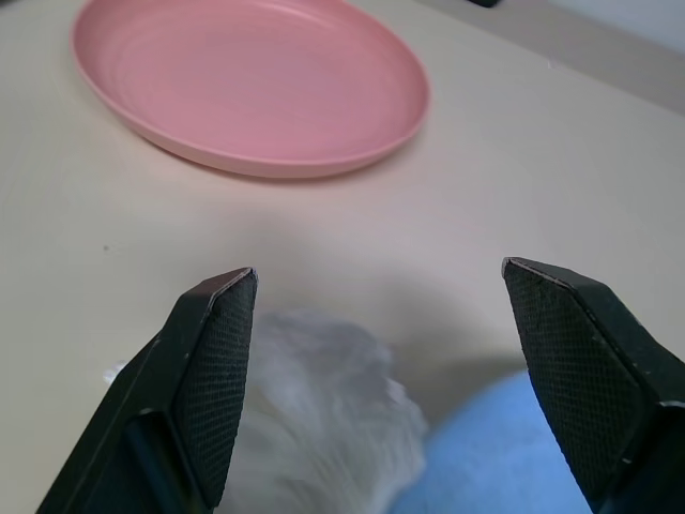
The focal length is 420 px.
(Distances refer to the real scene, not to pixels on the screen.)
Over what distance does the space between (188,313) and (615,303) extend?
0.072m

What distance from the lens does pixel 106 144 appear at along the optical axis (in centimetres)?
19.9

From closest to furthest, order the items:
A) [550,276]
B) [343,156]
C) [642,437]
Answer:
[642,437] → [550,276] → [343,156]

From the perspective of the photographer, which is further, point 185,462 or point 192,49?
point 192,49

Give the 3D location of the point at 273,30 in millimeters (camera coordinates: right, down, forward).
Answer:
(-46, -162, 300)

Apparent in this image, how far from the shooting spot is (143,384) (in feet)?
0.198

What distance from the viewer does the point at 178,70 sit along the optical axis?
246 millimetres

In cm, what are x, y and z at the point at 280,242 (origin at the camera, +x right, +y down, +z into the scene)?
(-2.5, -0.6, 18.5)

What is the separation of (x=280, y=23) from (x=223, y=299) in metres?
0.292

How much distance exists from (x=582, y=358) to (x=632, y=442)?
14 mm

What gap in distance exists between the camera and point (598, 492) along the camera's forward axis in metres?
0.067

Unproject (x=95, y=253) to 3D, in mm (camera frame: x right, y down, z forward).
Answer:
(-93, -1, 162)

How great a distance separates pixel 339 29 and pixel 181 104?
0.491 ft

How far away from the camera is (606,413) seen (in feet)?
0.213

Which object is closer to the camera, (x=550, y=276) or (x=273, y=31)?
(x=550, y=276)

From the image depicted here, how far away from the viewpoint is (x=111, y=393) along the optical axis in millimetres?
60

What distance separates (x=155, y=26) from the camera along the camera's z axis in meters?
0.263

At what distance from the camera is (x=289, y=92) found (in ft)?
0.852

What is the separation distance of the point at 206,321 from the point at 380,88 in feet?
0.825

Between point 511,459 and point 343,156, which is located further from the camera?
point 343,156

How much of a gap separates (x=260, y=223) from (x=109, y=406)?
136 mm

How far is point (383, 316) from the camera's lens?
0.162m

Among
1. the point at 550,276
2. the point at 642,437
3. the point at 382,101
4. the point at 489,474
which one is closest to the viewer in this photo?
the point at 642,437
